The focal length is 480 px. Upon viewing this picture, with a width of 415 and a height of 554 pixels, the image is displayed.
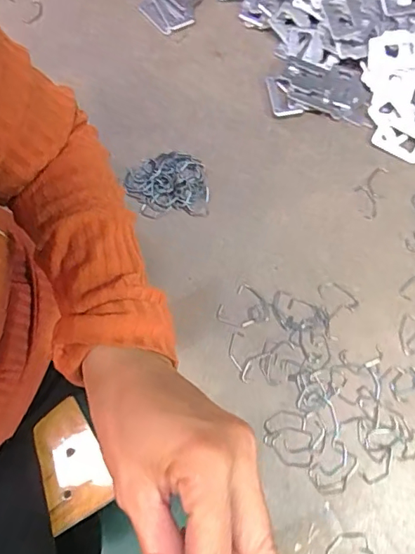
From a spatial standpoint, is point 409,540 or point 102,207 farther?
point 409,540

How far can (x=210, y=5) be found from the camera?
1.895 ft

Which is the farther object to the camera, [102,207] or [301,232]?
[301,232]

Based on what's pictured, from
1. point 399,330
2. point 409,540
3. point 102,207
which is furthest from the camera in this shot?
point 399,330

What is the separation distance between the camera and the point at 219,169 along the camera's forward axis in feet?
1.70

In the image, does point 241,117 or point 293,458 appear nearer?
point 293,458

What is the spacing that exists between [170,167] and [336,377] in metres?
0.27

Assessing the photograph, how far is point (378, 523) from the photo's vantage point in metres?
0.44

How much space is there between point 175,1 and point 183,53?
0.07m

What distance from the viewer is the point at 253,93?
548 millimetres

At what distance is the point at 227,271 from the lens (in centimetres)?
48.9

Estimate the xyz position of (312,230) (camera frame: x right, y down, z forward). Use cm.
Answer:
(10.7, -4.8, 50.8)

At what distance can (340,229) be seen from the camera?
514mm

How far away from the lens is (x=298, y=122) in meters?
0.54

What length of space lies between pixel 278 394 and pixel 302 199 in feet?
0.68

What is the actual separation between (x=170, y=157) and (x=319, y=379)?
10.80 inches

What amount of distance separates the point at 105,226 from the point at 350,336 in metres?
0.29

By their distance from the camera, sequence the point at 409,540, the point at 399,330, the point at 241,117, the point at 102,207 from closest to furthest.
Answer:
the point at 102,207 → the point at 409,540 → the point at 399,330 → the point at 241,117

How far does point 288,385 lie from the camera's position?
1.526 ft

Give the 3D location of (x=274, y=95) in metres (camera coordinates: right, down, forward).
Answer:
(0.073, -0.199, 0.543)

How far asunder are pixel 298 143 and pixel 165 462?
1.395 ft

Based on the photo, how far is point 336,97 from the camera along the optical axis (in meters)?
0.55

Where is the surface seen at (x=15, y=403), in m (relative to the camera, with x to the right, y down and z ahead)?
(-0.171, 0.113, 0.411)
